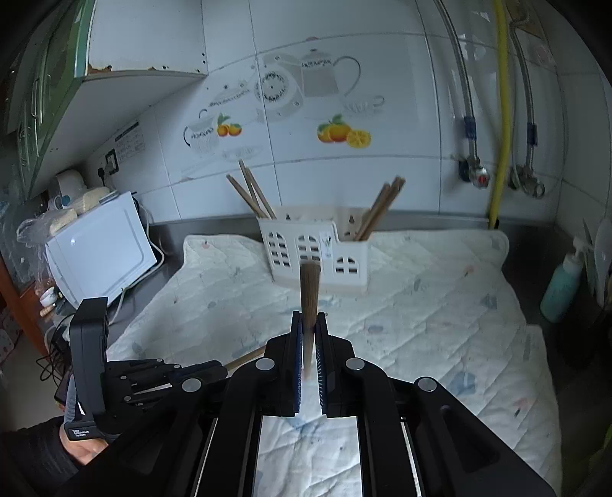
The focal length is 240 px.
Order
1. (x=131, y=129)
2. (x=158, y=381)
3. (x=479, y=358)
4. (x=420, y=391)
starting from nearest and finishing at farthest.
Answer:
(x=420, y=391) → (x=158, y=381) → (x=479, y=358) → (x=131, y=129)

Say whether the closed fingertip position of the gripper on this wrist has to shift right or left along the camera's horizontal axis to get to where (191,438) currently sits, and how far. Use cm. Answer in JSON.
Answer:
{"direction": "left", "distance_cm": 3.3}

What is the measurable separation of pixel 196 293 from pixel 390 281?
0.405 m

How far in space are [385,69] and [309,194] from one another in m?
0.298

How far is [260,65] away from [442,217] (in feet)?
1.537

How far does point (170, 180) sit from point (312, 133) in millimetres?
418

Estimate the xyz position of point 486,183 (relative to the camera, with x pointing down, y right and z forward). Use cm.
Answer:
(-12.5, 29.6, 28.5)

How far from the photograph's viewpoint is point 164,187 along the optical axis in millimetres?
570

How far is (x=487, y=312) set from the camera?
1.000ft

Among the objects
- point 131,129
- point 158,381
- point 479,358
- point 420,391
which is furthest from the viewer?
point 131,129

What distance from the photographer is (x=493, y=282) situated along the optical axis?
35.8 centimetres

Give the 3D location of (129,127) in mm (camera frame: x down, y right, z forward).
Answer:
(-411, -542, 485)

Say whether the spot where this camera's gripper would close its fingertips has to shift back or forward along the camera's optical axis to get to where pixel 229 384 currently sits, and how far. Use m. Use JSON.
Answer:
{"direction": "back", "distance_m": 0.063}

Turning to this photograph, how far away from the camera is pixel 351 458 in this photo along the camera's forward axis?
177mm

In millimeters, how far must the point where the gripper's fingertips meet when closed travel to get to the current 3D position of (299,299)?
296

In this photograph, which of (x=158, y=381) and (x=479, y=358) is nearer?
(x=158, y=381)

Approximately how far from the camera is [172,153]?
504 mm

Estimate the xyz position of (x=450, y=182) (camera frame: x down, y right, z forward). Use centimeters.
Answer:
(-14.7, 27.6, 37.0)

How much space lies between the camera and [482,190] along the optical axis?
350 mm

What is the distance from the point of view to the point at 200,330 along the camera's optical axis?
0.376 meters

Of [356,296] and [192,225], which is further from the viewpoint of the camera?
[192,225]

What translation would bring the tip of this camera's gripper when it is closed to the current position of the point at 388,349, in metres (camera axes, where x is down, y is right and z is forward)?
(0.088, 0.114, 0.169)

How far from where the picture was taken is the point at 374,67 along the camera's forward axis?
0.299 m

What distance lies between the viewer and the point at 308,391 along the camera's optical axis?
0.859 feet

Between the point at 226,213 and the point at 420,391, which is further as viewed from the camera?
the point at 226,213

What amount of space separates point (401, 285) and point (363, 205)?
0.172 meters

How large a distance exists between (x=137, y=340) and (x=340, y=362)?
0.456 metres
